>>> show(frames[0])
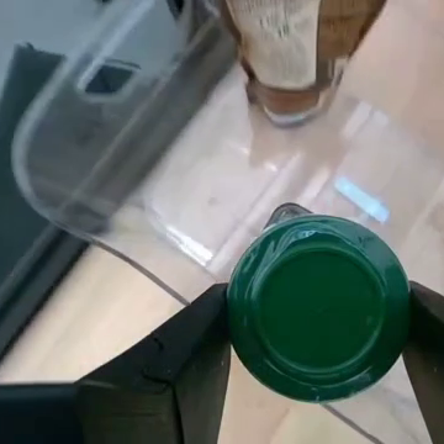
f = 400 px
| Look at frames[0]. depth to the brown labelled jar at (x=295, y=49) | 17.3 centimeters |
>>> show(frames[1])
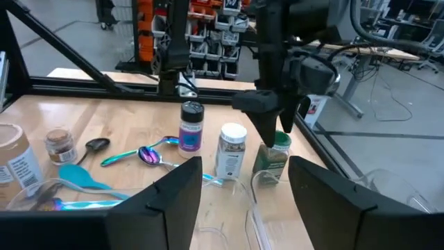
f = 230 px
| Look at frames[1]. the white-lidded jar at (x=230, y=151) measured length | 10.9 centimeters |
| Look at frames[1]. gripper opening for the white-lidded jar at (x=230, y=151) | 4.8 centimeters |
